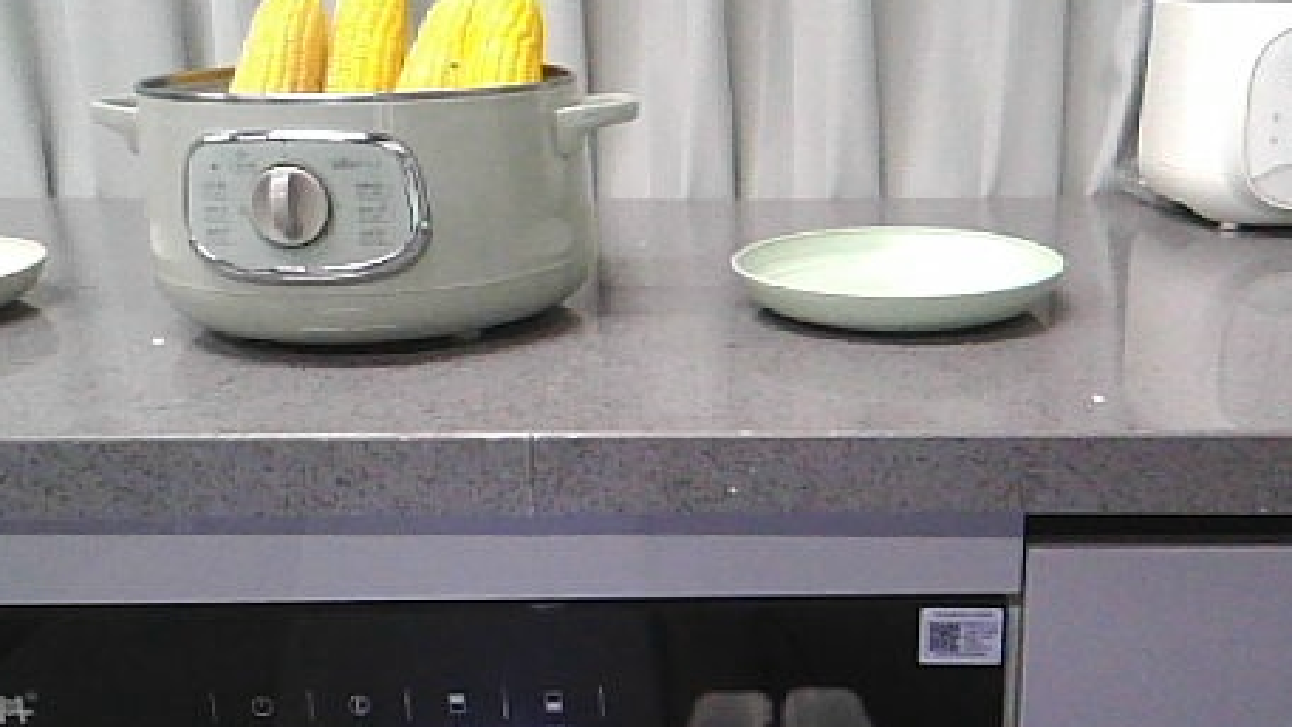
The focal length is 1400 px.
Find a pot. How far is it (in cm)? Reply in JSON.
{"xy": [318, 219], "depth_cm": 69.8}
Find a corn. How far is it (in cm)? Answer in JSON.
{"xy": [286, 38], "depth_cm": 83.7}
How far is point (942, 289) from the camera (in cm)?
87.0
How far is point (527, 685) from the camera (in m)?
0.693
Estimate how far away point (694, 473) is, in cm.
63.9
